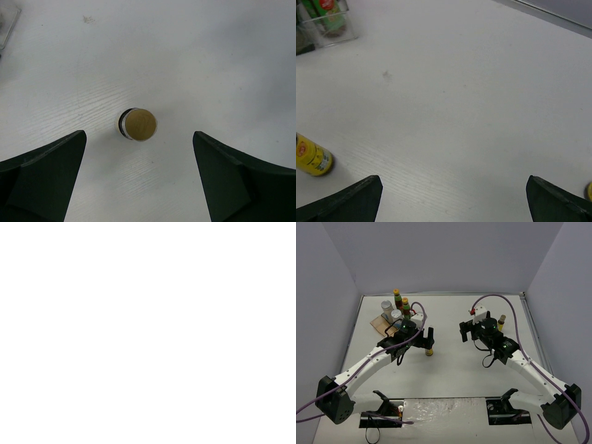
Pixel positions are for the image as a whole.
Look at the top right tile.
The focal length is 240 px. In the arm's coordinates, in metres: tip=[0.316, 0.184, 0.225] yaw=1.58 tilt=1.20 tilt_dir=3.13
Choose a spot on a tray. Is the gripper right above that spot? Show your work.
Tray: pixel (334, 33)
Spot straight below the gripper: (446, 211)
Error right in the picture ≈ -0.201 m
Error up in the picture ≈ 0.301 m
Picture right, in the arm's axes = (cos(yaw), sin(yaw)) = (cos(1.58), sin(1.58)) = (-0.009, 1.000)
Picture up, in the arm's axes = (-sin(yaw), cos(yaw)) = (-1.000, -0.009)
Move = error right × picture right + error up × picture up = -0.201 × (-0.009, 1.000) + 0.301 × (-1.000, -0.009) = (-0.299, -0.204) m
New position = tip + move = (0.316, 0.184) + (-0.299, -0.204) = (0.017, -0.020) m
Length of the move = √((-0.299)² + (-0.204)²) = 0.362 m
Lined up (within 0.02 m)? 0.362 ≥ 0.02, so no
